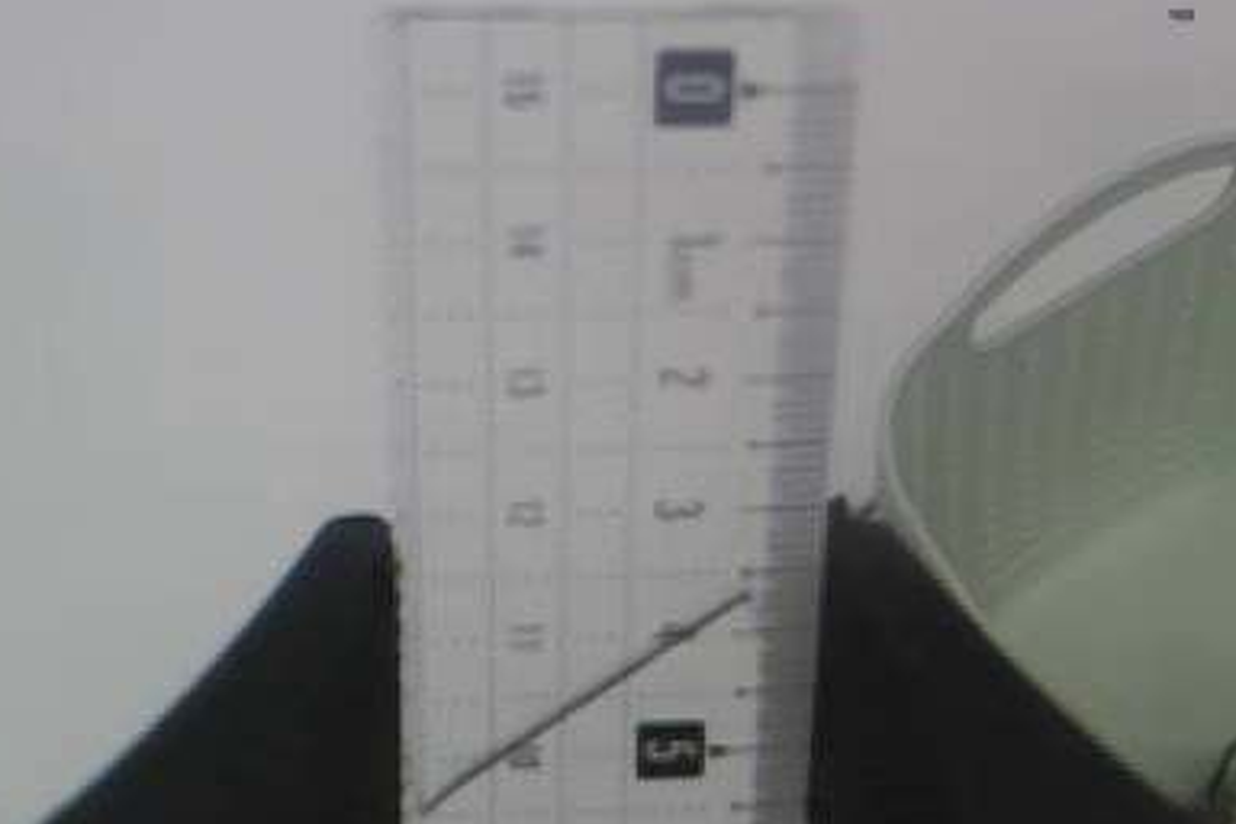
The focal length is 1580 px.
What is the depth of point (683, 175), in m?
0.106
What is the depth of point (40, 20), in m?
0.484
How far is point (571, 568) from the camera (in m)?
0.114
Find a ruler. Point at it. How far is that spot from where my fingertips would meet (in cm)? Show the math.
Where the fingertips would meet: pixel (606, 635), depth ≈ 12.0 cm
Ruler: pixel (616, 188), depth ≈ 10.7 cm
Ahead = object depth - fingertip depth = 10.7 - 12.0 = -1.3 cm
Right of the fingertips ≈ 0.0 cm
Down from the fingertips ≈ -3.4 cm
Distance = sqrt(ahead^2 + right^2 + down^2) = sqrt((-1.3)^2 + 0.0^2 + (-3.4)^2) = 3.6 cm
